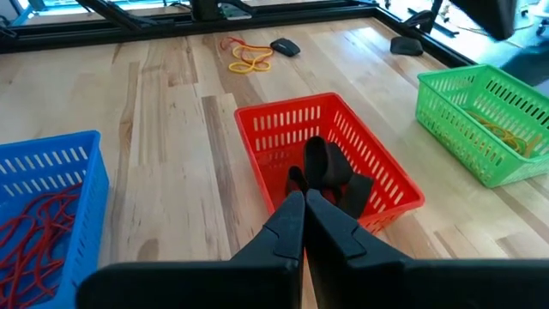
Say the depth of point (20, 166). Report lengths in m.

0.242 meters.

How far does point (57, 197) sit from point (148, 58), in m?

0.293 meters.

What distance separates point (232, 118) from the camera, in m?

0.357 meters.

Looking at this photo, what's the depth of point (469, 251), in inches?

9.2 inches.

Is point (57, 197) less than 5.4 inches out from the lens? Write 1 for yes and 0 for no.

0

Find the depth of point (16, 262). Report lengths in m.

0.209 meters.

